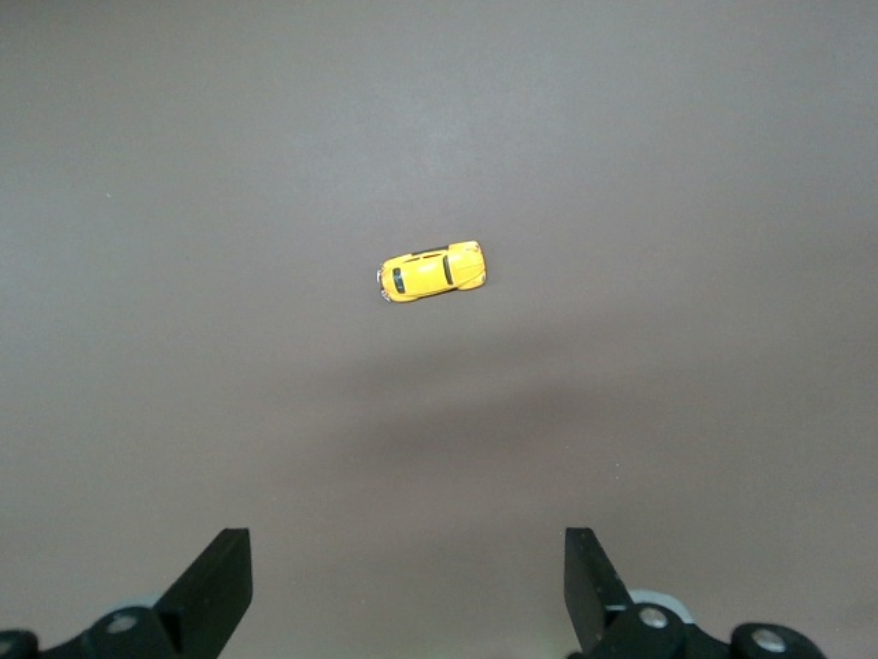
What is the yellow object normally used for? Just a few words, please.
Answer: Playing with or collecting
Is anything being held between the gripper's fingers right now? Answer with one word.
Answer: No
Along the tool's pointing axis, how far past the tip is the car near (431, 272)?
Answer: 14.8 inches
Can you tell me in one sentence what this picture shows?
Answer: A small yellow toy car sits on a plain grey surface, seen from above, with two black gripper fingers at the bottom edge of the view.
